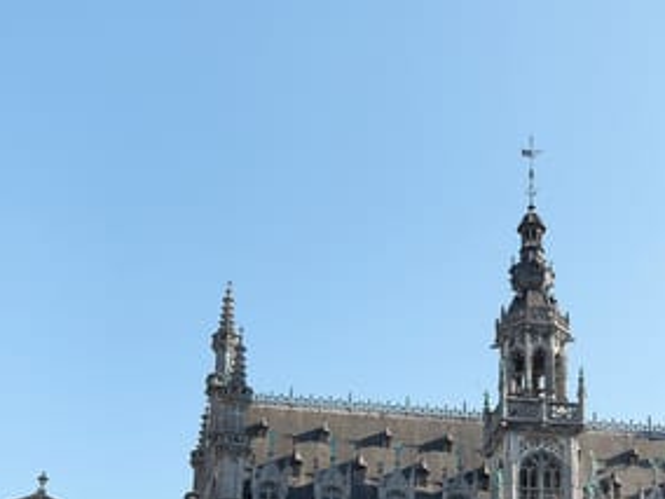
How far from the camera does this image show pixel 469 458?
58112 mm

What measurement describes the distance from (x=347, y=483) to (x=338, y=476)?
417mm

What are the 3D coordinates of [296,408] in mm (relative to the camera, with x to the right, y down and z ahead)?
(-1300, 5845, 59121)

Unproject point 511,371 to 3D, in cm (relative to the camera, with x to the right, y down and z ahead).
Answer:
(619, 420, 5505)

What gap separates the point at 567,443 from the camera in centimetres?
5373

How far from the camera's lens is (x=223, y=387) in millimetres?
55414

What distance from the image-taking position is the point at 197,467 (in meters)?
57.4

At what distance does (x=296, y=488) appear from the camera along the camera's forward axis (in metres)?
55.1

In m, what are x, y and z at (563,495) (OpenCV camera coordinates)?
(7.72, 8.22, 53.28)

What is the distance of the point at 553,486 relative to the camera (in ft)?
175

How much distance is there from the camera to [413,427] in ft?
196

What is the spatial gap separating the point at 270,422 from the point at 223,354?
10.3 ft

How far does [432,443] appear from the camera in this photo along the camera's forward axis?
192 feet

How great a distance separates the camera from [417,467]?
5639 centimetres
